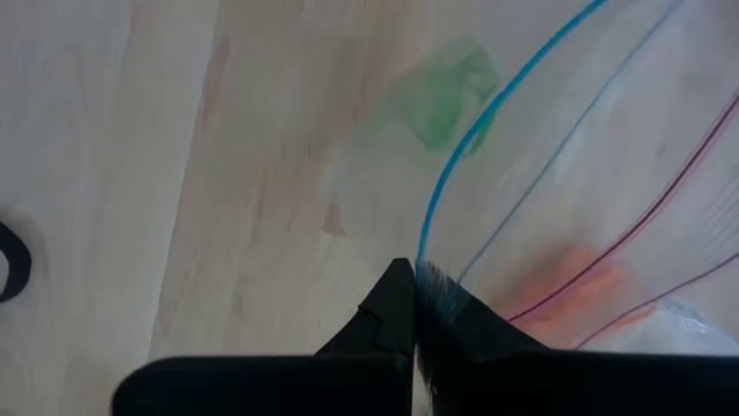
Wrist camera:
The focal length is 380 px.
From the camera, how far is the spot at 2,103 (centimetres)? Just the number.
19.8
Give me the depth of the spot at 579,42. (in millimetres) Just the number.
246
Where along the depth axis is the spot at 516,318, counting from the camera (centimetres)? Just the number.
27.0
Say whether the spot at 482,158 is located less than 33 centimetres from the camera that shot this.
yes
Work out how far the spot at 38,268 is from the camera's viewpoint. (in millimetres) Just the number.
212
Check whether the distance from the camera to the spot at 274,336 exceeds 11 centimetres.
yes
